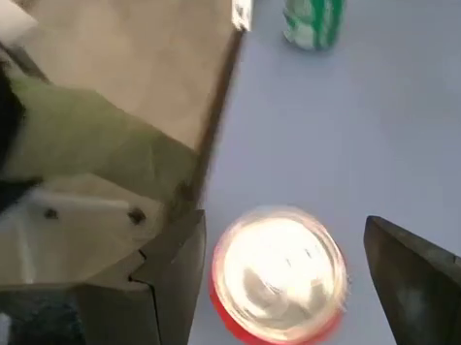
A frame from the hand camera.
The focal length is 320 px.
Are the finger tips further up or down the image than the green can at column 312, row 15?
Down.

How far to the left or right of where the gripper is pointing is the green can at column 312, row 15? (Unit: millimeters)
Right 44 mm.

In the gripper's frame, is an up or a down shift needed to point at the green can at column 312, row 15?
Up.

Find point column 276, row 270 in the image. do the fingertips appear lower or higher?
Higher.

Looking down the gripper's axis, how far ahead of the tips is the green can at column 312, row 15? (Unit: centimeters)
26.5 cm.

